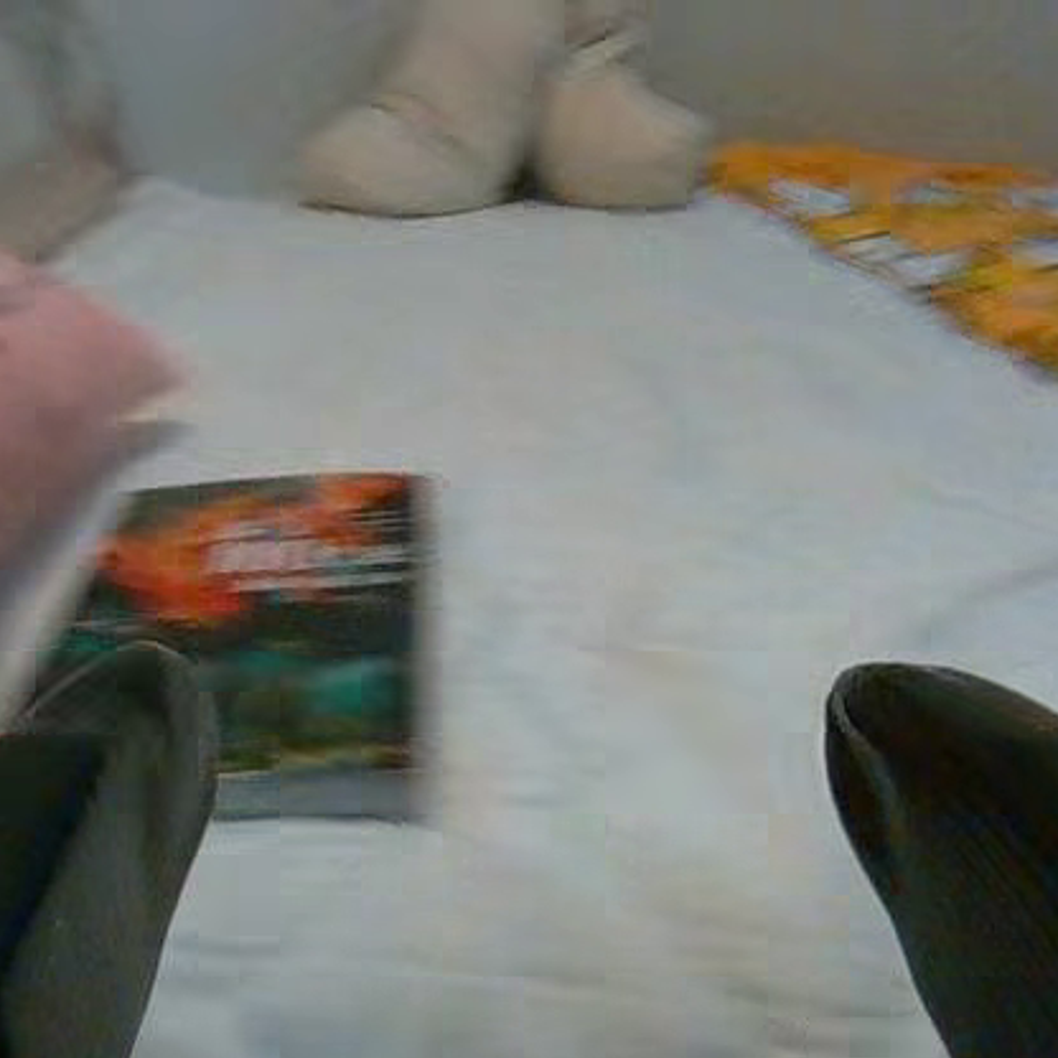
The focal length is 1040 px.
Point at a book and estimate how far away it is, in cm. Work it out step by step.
Position in the image: (265, 626)
Opposite edges: (59, 644), (420, 644)
Size in the image = 420 - 59 = 361 px
Physical size ≈ 13.6 cm
Depth = focal length * physical size / size in the image = 1040 * 13.6 / 361 = 39.2 cm
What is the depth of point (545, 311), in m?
0.830
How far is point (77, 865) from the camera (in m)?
0.067
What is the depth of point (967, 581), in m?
0.458
